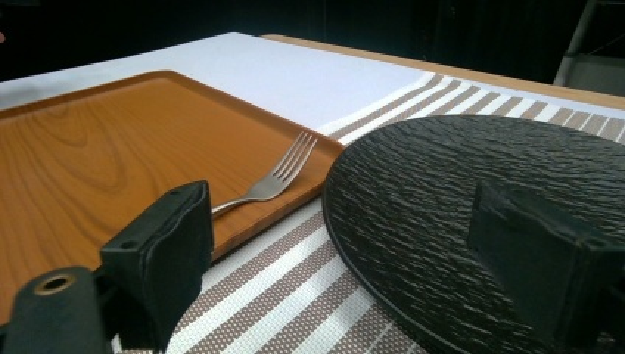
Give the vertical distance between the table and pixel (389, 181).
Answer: Roughly 1.6 centimetres.
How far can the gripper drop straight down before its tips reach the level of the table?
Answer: Roughly 7.2 centimetres.
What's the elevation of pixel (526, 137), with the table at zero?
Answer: Roughly 2.2 centimetres.
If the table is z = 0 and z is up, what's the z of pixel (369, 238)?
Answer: Roughly 1.8 centimetres.
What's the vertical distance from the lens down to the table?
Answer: Roughly 14.3 centimetres.
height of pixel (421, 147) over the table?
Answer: Roughly 1.8 centimetres.
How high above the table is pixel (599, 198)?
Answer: Roughly 1.5 centimetres.
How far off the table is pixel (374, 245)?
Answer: Roughly 1.8 centimetres.
